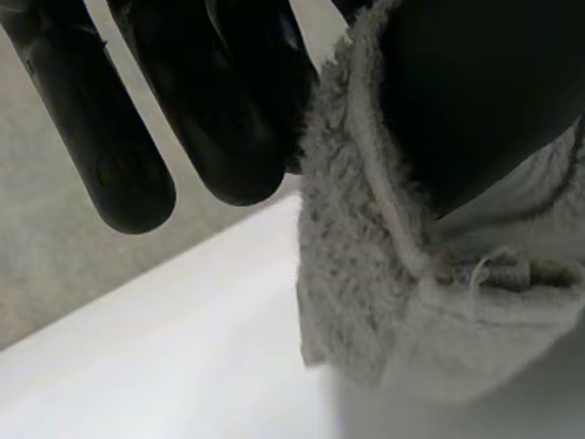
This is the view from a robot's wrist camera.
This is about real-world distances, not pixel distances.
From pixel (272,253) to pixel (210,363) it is 6.3 inches.
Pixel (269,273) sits 21.6 inches from the camera.
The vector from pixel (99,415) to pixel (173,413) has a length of 3.0 inches.
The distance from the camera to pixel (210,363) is 17.8 inches.
